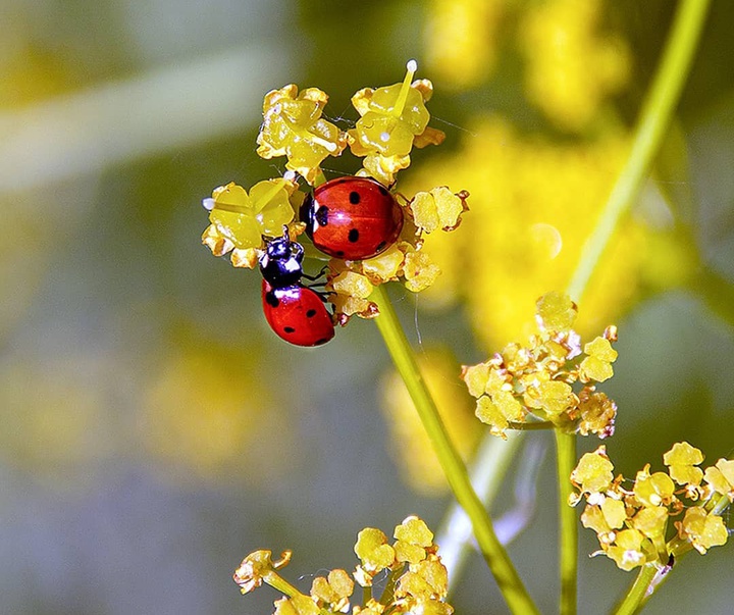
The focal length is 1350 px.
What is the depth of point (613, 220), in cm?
12.3
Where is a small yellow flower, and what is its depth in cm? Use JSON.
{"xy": [391, 125], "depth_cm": 7.5}
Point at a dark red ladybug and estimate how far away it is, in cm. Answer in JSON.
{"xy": [292, 297], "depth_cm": 8.7}
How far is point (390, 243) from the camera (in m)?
0.08
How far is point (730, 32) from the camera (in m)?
0.12
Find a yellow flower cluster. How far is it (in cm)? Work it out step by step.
Location: (306, 156)
Edges: (204, 232), (442, 140)
Apparent span = √((442 - 204)² + (232 - 140)²) = 255 px
True span ≈ 1.4 cm
Distance = focal length × true span / apparent span = 1350 × 1.4 / 255 = 7.4 cm
